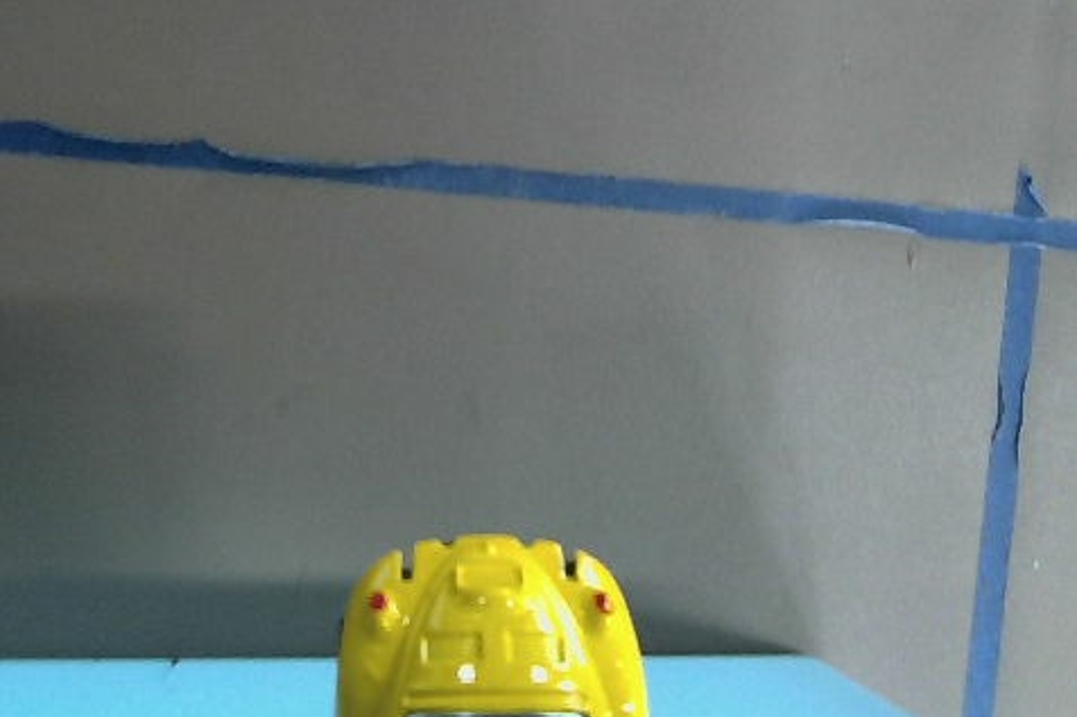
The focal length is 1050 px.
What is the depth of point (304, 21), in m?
0.31
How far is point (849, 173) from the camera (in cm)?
32.1
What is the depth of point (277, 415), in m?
0.31
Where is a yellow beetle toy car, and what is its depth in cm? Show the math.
Pixel: (492, 670)
Edges: (338, 681), (643, 681)
Apparent size = 643 − 338 = 305 px
Actual size ≈ 4.3 cm
Depth = focal length × actual size ÷ apparent size = 1050 × 4.3 ÷ 305 = 14.8 cm
